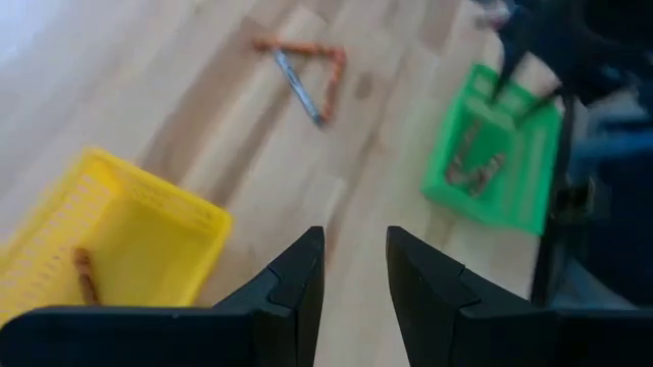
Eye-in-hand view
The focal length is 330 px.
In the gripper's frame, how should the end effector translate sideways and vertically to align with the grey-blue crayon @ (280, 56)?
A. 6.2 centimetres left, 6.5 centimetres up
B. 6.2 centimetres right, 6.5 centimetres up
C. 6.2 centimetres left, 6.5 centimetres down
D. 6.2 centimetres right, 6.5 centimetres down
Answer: A
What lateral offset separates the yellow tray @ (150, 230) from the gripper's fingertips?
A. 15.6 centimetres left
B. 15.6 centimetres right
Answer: A
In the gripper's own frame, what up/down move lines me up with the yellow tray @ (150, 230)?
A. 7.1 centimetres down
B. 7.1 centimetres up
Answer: A
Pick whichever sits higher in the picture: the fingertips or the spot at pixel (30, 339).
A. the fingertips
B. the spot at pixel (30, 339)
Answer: A
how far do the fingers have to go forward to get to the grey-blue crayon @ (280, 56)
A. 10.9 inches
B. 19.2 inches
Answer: A
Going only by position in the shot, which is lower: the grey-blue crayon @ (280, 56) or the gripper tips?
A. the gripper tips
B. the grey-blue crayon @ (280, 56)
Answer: A
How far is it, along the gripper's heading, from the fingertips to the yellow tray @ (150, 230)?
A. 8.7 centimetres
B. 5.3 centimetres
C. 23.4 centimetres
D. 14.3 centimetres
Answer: D
